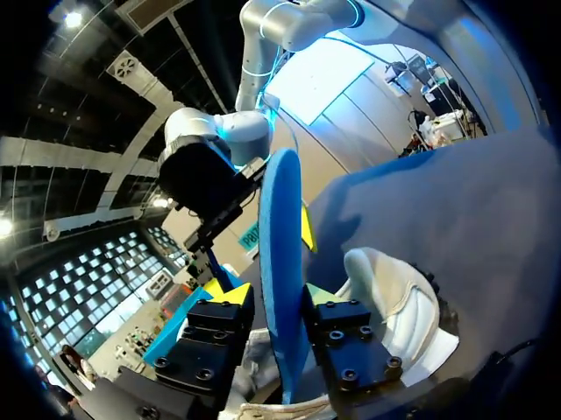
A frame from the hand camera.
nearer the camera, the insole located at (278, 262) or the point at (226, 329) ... The point at (226, 329).
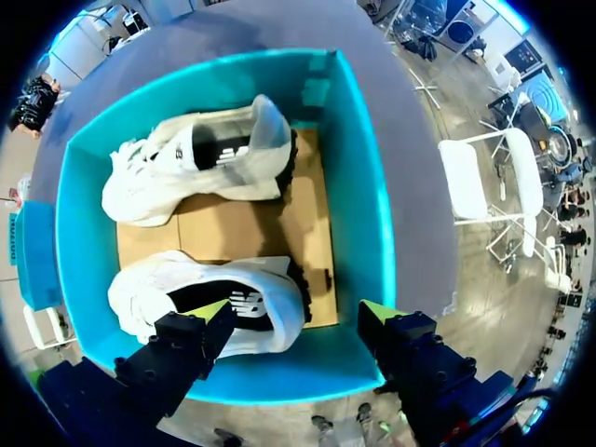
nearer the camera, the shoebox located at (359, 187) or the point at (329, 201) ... The shoebox located at (359, 187).
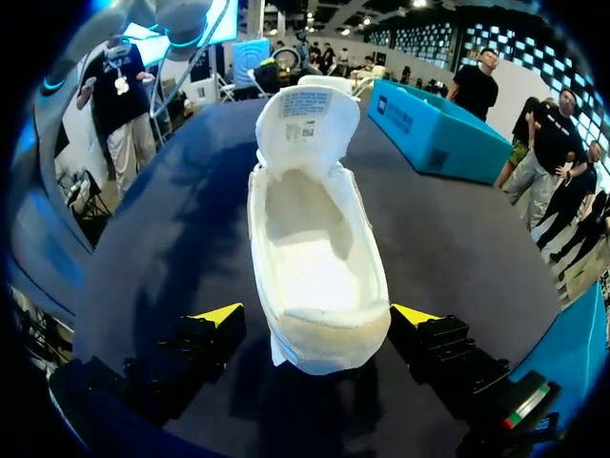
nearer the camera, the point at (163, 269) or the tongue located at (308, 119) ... The tongue located at (308, 119).
